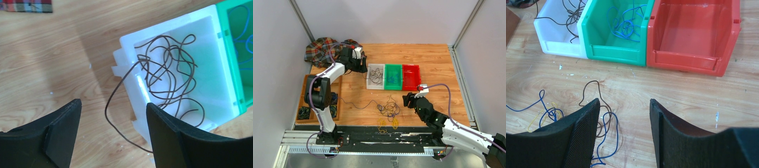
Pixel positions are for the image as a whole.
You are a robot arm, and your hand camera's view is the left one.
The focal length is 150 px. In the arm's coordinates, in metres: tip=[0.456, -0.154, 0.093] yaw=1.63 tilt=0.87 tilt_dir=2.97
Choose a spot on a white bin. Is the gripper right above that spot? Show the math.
White bin: at (173, 27)
Spot straight below the gripper: (100, 96)
Error right in the image ≈ 0.062 m
Error up in the image ≈ 0.079 m
Image right, in the arm's axes = (cos(yaw), sin(yaw)) = (cos(1.63), sin(1.63)) = (-0.059, 0.998)
Image up, in the arm's axes = (-sin(yaw), cos(yaw)) = (-0.998, -0.059)
Move = error right × image right + error up × image up = 0.062 × (-0.059, 0.998) + 0.079 × (-0.998, -0.059) = (-0.082, 0.057) m
Target = tip + move = (0.456, -0.154) + (-0.082, 0.057) = (0.374, -0.097) m
Length of the move = √((-0.082)² + 0.057²) = 0.100 m
Lined up (within 0.02 m)? 0.100 ≥ 0.02, so no
